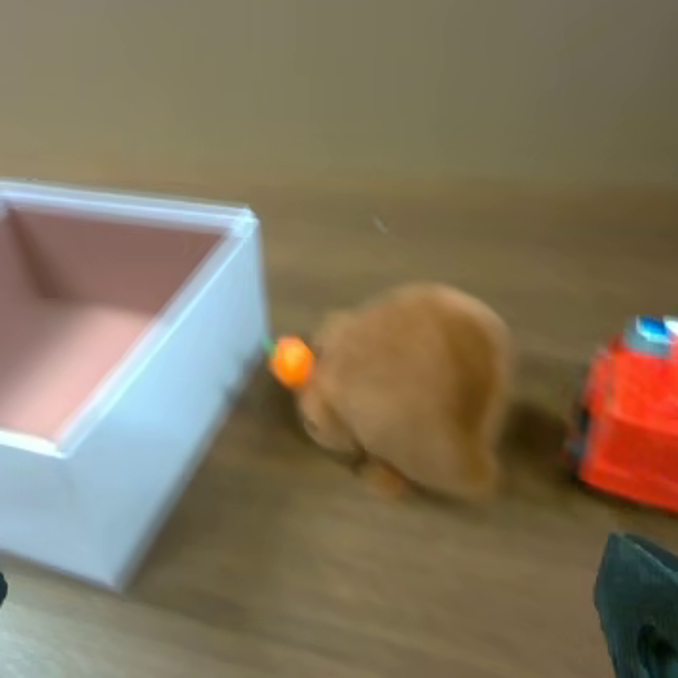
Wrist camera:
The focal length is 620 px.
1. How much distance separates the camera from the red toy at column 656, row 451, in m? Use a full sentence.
The red toy at column 656, row 451 lies at roughly 0.254 m from the camera.
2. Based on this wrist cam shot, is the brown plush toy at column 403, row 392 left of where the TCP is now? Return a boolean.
False
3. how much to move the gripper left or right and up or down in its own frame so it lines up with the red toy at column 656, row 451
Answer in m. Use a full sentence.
To line the gripper up with the red toy at column 656, row 451 in its own frame, it should move 0.148 m to the right and 0.079 m down.
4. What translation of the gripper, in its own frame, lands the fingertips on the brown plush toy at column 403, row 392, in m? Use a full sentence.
In the end effector's frame, the offset from the fingertips to the brown plush toy at column 403, row 392 is 0.046 m to the right, 0.066 m down and 0.167 m forward.
